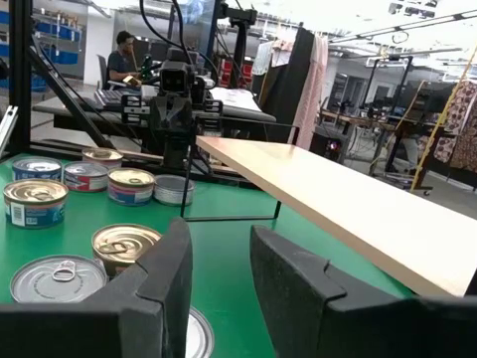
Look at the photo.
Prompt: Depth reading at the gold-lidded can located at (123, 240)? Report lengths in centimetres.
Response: 37.4 cm

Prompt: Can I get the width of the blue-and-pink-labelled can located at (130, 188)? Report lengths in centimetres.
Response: 8.1 cm

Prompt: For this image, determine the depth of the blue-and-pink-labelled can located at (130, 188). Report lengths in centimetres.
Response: 56.6 cm

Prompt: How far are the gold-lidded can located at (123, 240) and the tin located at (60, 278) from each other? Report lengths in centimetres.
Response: 8.5 cm

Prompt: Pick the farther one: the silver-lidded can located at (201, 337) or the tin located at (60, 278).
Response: the tin

